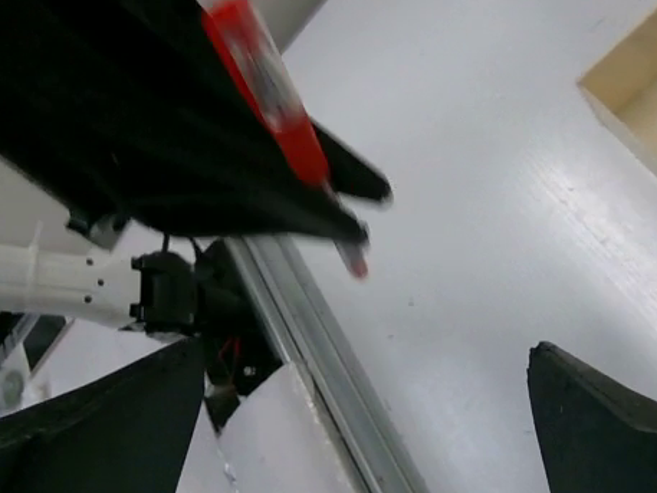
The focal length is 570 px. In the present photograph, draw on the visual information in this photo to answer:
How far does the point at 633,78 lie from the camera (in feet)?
1.420

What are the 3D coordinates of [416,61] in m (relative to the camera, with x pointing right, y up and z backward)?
(0.095, 0.199, -0.610)

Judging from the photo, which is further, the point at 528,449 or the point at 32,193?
the point at 32,193

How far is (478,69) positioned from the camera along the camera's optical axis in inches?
21.97

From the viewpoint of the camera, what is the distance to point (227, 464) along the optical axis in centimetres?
64.8

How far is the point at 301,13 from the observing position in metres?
0.771

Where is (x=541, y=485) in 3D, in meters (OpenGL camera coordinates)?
(0.171, -0.192, -0.428)

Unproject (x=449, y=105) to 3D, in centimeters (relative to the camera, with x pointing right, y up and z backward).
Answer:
(12.3, 14.2, -57.0)

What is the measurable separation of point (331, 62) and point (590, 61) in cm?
31.3

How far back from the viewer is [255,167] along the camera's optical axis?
0.558ft

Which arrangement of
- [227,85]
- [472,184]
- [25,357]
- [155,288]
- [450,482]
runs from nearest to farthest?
[227,85], [450,482], [472,184], [155,288], [25,357]

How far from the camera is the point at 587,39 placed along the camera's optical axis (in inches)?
19.36

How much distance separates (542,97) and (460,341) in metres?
0.236

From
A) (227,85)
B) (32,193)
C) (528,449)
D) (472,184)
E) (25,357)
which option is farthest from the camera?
(25,357)

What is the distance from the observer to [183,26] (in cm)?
16.6

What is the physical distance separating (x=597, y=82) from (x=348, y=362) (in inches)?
13.62

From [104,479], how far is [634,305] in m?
0.420

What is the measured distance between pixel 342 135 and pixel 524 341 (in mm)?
317

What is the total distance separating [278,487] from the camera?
591 millimetres

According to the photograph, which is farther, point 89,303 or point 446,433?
point 89,303

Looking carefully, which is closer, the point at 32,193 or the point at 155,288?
the point at 155,288

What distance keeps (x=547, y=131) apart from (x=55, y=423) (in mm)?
488

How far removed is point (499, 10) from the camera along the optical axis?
1.829 ft
